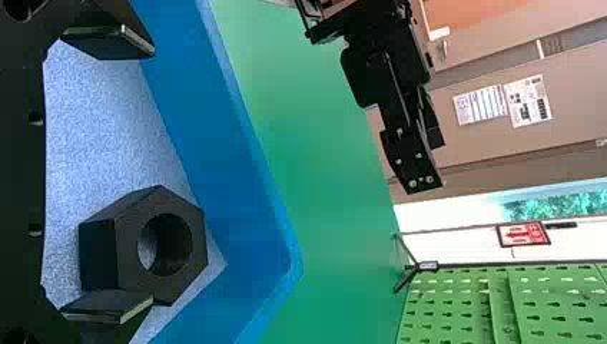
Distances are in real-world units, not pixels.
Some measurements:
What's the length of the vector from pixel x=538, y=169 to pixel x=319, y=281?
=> I get 2123 mm.
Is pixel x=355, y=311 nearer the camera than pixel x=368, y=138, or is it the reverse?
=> Pixel x=355, y=311, it seems.
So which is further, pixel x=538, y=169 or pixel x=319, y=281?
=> That's pixel x=538, y=169.
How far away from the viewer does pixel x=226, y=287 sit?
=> Its depth is about 312 mm.
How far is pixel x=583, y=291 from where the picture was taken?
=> 773 mm, roughly.
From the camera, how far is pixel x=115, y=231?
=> It's 212 mm away.
